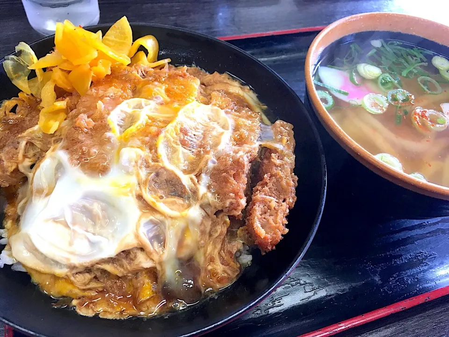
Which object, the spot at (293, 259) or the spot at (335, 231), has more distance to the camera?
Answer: the spot at (335, 231)
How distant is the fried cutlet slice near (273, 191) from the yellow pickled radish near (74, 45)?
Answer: roughly 144 millimetres
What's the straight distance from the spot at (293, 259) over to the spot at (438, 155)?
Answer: roughly 119 millimetres
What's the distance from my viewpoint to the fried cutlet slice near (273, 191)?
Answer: roughly 250 millimetres
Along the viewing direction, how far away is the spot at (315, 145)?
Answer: roughly 273 millimetres
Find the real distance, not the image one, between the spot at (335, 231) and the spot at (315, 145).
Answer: roughly 56 millimetres
